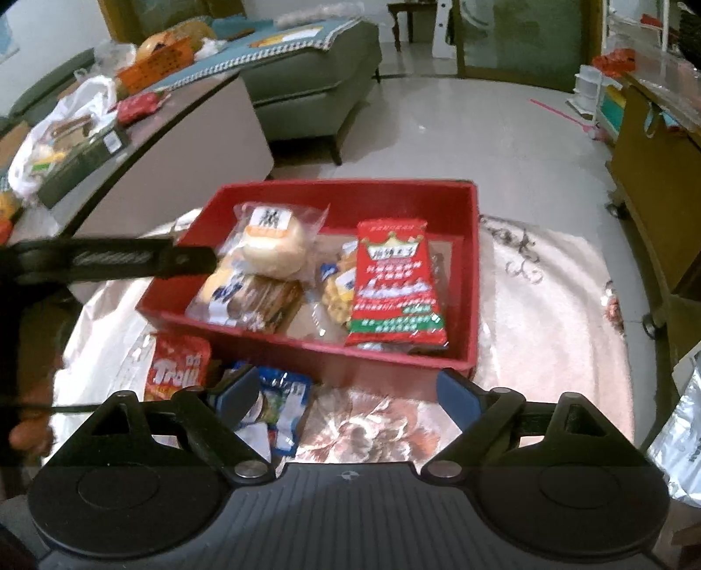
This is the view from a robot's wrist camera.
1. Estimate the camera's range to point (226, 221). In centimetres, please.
36.0
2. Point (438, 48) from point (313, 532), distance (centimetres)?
231.9
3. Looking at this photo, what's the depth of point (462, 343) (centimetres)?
21.2
